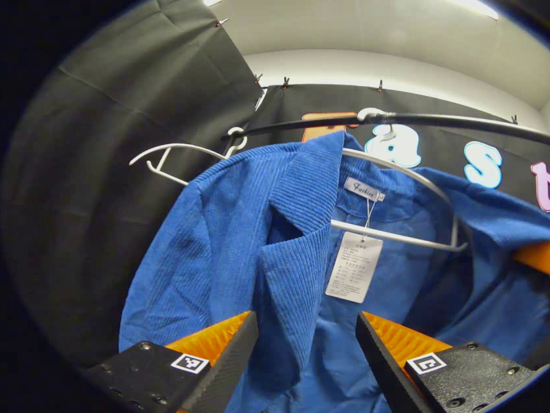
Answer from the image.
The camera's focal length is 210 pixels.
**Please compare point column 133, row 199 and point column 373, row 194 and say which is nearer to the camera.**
point column 373, row 194

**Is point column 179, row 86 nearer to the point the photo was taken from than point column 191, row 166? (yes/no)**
Yes.

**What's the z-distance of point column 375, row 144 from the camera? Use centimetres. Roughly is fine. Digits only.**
73

